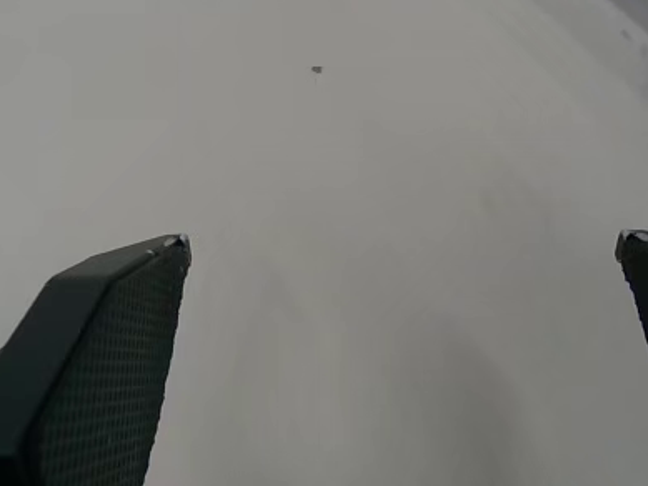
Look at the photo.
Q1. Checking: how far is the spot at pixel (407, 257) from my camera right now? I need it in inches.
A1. roughly 6.0 inches

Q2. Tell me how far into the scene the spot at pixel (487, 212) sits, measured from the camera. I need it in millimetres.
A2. roughly 156 millimetres

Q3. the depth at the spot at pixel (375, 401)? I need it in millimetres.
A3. roughly 138 millimetres

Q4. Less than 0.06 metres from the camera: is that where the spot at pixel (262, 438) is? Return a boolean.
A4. false

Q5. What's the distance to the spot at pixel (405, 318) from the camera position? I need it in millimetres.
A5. roughly 146 millimetres

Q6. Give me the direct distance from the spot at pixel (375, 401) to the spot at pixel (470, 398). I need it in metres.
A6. roughly 0.020 metres

